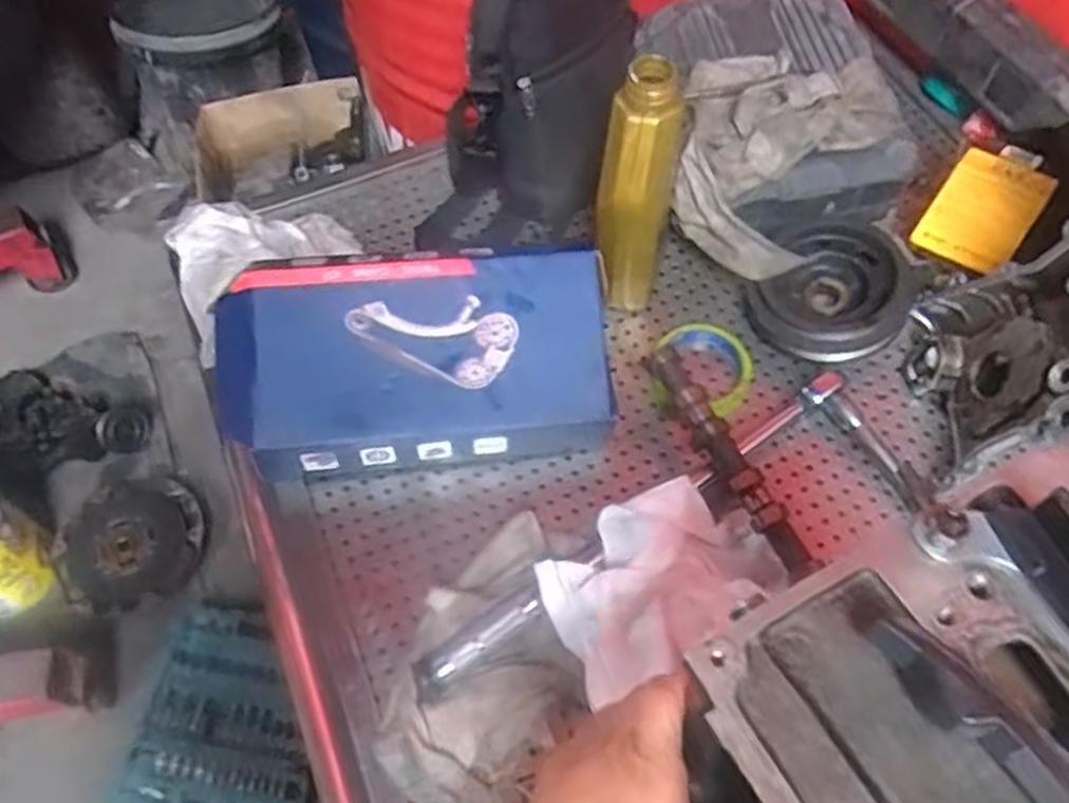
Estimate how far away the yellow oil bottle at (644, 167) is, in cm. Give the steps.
Endpoints: (657, 54), (612, 307)
Real size ≈ 22.5 cm
Size in the image = √((657 − 612)² + (307 − 54)²) = 257 px
Focal length ≈ 830 px
Distance = focal length × real size ÷ size in the image = 830 × 22.5 ÷ 257 = 72.7 cm
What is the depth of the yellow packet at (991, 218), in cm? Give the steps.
Endpoints: (1019, 158), (950, 263)
Real size ≈ 11.5 cm
Size in the image = √((1019 − 950)² + (263 − 158)²) = 126 px
Distance = focal length × real size ÷ size in the image = 830 × 11.5 ÷ 126 = 75.8 cm
